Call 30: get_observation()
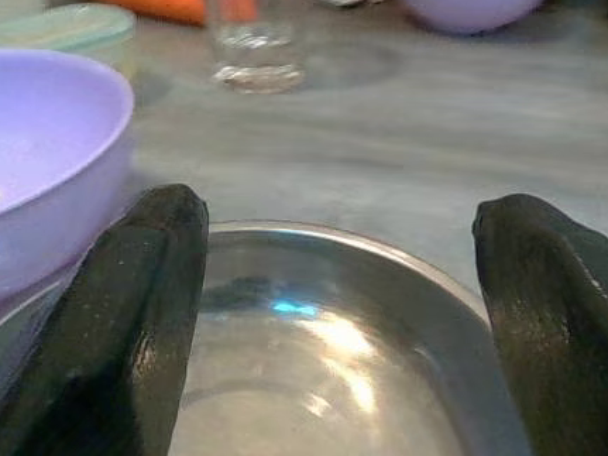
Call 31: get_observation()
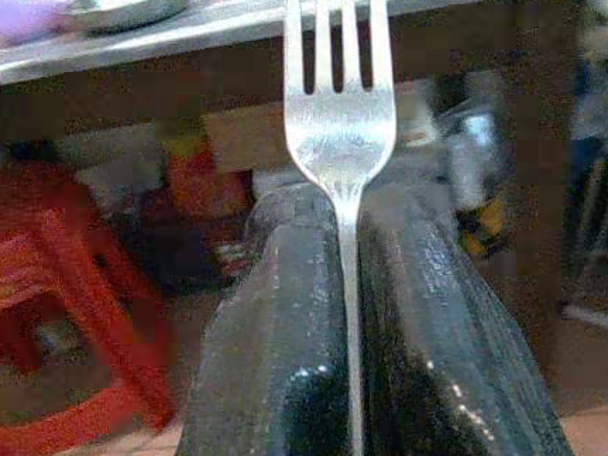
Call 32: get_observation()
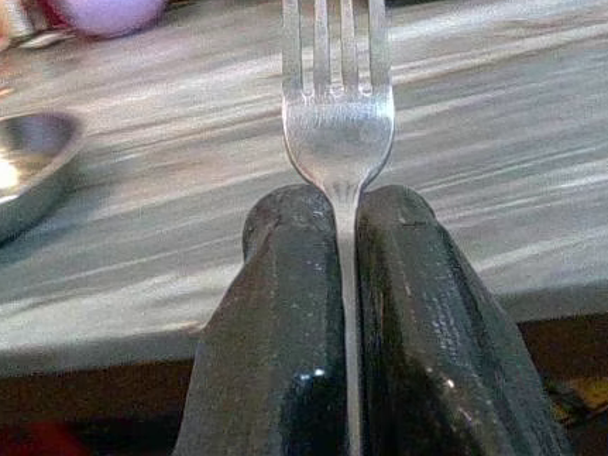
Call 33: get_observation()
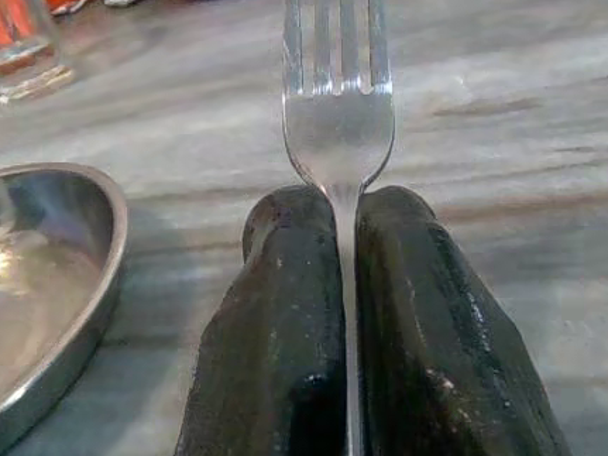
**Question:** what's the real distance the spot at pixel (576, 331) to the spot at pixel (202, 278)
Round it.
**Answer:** ~4 in.

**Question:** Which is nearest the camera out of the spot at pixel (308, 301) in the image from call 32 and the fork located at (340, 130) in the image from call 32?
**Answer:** The spot at pixel (308, 301) in the image from call 32.

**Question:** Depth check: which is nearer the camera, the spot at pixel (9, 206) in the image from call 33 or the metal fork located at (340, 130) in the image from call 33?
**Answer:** The metal fork located at (340, 130) in the image from call 33.

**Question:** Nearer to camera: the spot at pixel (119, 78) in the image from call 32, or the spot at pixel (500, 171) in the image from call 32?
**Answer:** The spot at pixel (500, 171) in the image from call 32.

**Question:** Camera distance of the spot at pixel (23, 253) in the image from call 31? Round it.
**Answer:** ~33 in.

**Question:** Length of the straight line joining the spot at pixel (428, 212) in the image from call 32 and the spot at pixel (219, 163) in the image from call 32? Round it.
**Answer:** ~10 in.

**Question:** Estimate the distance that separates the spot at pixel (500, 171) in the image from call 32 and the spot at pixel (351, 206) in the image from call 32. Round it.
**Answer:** ~7 in.

